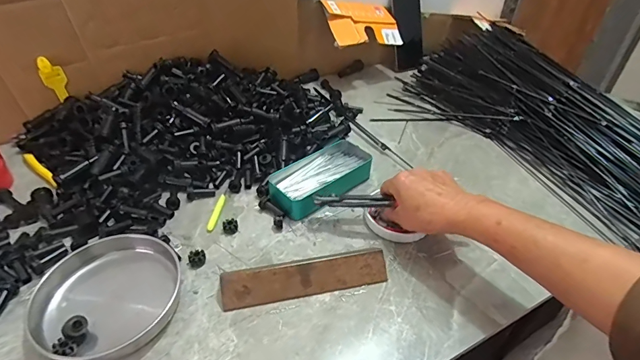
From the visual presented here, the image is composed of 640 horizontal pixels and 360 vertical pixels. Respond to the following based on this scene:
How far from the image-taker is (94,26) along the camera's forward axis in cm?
60.3

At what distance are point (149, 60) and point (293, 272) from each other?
49.8 cm

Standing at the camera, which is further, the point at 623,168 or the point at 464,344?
the point at 623,168

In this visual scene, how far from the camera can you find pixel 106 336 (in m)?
0.394

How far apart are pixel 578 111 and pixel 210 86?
619mm

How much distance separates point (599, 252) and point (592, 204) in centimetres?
27.9

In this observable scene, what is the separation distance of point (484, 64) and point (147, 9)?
615 millimetres

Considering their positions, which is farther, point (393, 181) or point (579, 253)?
point (393, 181)

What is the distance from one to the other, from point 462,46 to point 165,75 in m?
0.583

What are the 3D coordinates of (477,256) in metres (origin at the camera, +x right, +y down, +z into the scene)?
(0.194, 0.094, 0.469)

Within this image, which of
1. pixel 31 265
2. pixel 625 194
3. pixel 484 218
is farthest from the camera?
pixel 625 194

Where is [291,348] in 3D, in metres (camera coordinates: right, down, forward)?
(-0.028, 0.164, 0.372)

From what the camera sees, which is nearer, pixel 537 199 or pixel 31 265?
pixel 31 265

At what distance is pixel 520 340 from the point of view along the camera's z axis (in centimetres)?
81.2

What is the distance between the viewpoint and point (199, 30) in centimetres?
69.8

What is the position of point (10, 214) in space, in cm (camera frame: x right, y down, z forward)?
(-39.6, 4.4, 48.7)

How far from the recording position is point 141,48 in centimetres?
66.3

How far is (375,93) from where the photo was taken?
2.658ft

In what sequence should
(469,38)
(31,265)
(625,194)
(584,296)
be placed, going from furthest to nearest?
1. (469,38)
2. (625,194)
3. (31,265)
4. (584,296)

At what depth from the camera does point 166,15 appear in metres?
0.645

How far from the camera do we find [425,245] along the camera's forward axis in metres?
0.478

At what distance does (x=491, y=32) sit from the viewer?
83.6 centimetres

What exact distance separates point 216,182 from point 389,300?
294 mm
